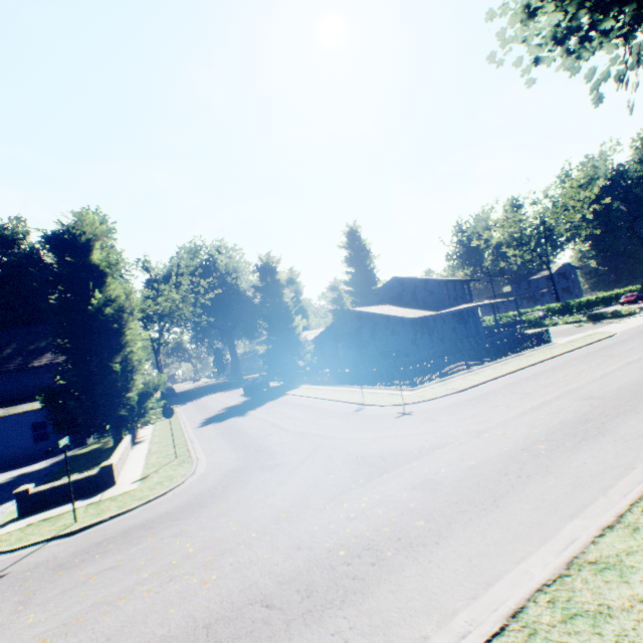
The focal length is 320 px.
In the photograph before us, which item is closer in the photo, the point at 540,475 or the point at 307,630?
the point at 307,630

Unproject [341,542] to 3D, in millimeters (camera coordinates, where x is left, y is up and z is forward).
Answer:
(-375, -4223, 6156)

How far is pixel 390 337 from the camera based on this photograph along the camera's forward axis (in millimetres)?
30172

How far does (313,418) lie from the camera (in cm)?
1711

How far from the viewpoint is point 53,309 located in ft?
67.2

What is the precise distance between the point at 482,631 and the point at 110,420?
899 inches

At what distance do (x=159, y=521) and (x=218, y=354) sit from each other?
191 ft

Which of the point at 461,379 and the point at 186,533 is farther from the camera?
the point at 461,379

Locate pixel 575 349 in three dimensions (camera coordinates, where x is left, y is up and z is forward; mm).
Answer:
(-16731, -1822, 21203)

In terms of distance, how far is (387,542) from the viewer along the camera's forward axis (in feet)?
19.3

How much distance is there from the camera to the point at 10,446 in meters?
22.3

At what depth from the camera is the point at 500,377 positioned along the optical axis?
17656 millimetres

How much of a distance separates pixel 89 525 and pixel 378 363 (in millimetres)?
25399

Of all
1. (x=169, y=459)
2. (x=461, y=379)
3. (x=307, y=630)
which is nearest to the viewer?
(x=307, y=630)

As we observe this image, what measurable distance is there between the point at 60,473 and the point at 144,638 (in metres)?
16.3

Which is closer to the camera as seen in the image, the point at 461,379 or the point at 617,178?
the point at 461,379

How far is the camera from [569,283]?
75000 millimetres

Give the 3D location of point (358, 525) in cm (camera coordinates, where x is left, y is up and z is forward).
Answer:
(-75, -417, 656)

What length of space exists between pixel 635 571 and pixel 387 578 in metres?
3.24

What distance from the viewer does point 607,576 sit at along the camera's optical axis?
4145 mm

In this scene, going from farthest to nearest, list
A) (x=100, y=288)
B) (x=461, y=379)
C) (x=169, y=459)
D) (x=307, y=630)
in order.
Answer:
(x=100, y=288)
(x=461, y=379)
(x=169, y=459)
(x=307, y=630)

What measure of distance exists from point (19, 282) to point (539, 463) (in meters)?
55.1

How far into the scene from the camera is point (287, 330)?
37.2m
